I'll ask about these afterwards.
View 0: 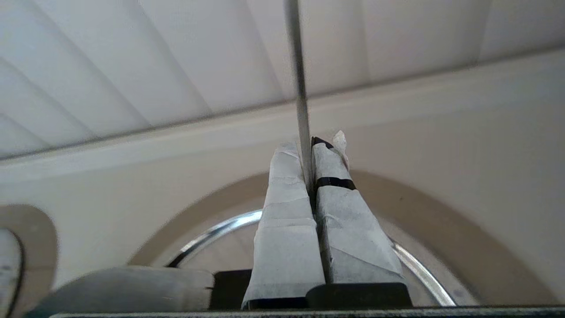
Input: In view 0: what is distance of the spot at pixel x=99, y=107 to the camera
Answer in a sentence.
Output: Its depth is about 30 cm.
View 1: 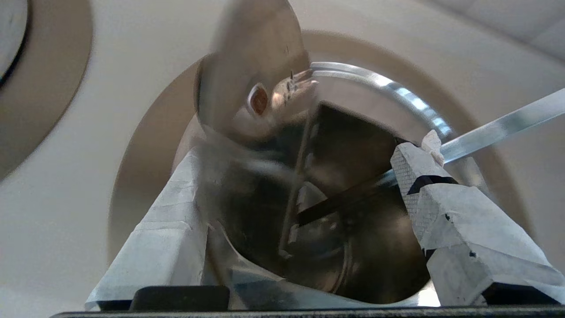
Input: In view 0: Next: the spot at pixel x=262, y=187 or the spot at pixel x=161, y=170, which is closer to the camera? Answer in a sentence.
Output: That's the spot at pixel x=262, y=187.
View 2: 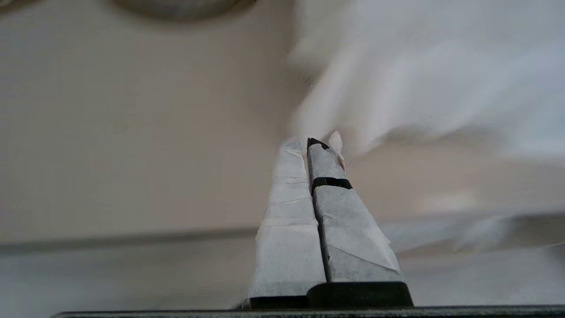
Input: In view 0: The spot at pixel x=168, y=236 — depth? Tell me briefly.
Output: Estimated at 24 cm.
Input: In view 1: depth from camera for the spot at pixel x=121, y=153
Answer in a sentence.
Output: I'd estimate 18 cm.
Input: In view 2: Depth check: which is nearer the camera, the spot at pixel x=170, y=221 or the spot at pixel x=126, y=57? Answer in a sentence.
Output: That's the spot at pixel x=170, y=221.
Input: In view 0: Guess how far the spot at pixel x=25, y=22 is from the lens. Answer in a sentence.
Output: That's 23 cm.
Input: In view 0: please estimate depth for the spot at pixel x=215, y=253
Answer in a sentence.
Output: It's about 22 cm away.
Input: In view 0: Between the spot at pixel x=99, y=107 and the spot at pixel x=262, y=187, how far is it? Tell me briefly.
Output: Approximately 20 cm.
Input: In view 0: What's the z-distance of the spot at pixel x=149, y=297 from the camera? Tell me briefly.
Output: Close to 19 cm.
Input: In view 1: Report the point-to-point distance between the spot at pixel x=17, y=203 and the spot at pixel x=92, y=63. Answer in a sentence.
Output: It comes to 10 cm.
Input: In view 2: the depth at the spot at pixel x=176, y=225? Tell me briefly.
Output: 27 cm.
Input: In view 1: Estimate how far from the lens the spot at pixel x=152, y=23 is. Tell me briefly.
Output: About 22 cm.
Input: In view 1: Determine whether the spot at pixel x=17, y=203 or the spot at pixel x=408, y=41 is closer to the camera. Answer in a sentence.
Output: The spot at pixel x=17, y=203 is the nearer one.
